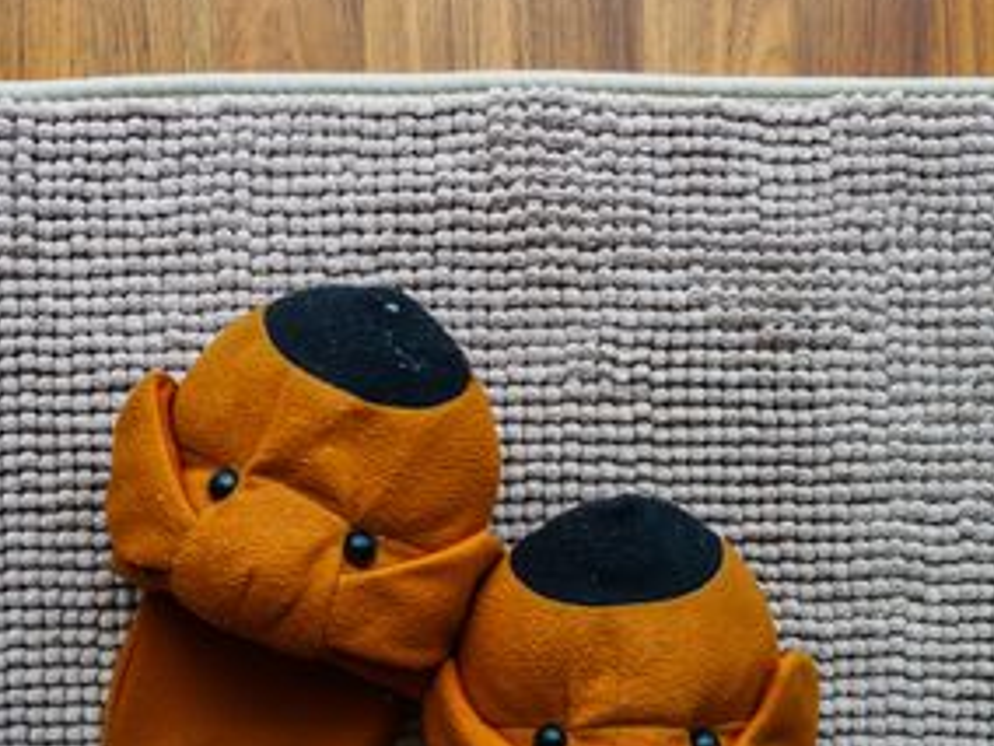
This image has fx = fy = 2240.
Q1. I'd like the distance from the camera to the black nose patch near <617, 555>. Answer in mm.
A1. The black nose patch near <617, 555> appears at a camera distance of 951mm.

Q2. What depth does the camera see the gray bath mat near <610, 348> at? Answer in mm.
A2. The z-distance from the camera to the gray bath mat near <610, 348> is 1023mm.

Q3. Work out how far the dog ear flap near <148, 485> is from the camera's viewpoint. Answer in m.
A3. The z-distance from the camera to the dog ear flap near <148, 485> is 0.958m.

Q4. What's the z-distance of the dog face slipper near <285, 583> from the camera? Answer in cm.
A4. The camera sees the dog face slipper near <285, 583> at a depth of 93.8cm.

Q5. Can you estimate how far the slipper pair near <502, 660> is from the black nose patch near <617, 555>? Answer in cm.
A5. Straight-line distance, the black nose patch near <617, 555> to the slipper pair near <502, 660>: 6.7cm.

